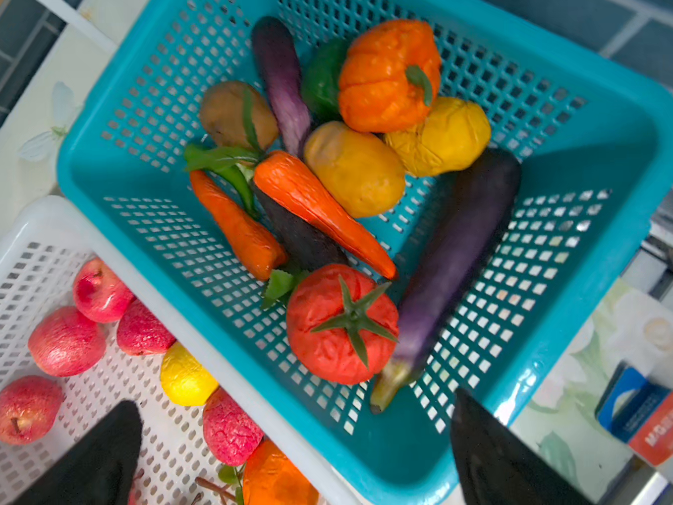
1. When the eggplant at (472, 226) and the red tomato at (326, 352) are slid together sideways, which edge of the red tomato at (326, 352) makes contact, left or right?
Right.
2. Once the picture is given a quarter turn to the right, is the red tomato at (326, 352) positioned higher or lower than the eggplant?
Higher.
